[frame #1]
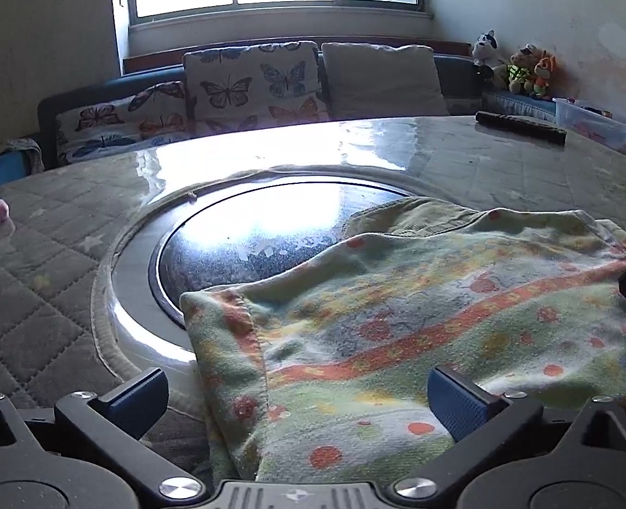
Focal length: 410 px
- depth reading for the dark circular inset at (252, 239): 30.2 cm
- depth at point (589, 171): 44.0 cm
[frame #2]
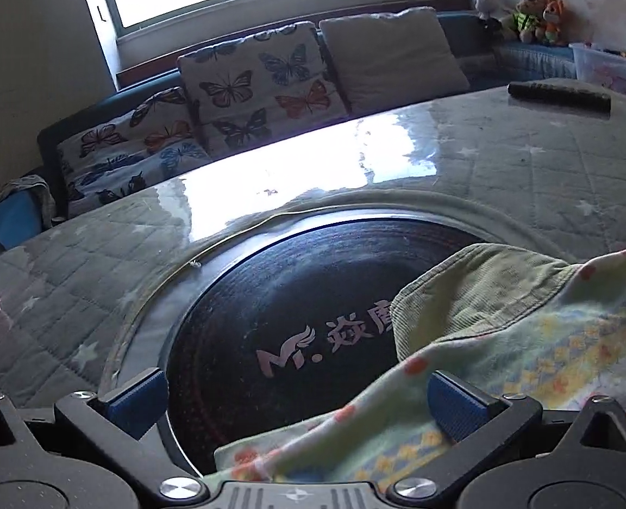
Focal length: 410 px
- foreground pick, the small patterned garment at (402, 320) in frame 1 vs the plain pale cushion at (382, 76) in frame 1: The small patterned garment
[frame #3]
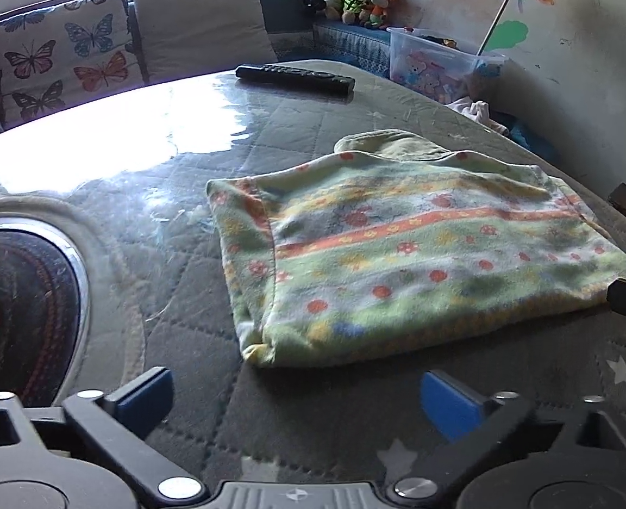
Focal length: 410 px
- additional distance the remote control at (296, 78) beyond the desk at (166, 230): 25.5 cm
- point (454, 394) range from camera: 11.4 cm
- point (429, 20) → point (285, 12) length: 70.6 cm
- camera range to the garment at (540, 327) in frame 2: 16.5 cm
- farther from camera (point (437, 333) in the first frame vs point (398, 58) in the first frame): Point (398, 58) in the first frame
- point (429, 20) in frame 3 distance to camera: 156.2 cm
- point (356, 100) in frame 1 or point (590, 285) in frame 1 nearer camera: Point (590, 285) in frame 1
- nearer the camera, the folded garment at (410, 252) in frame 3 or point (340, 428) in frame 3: Point (340, 428) in frame 3
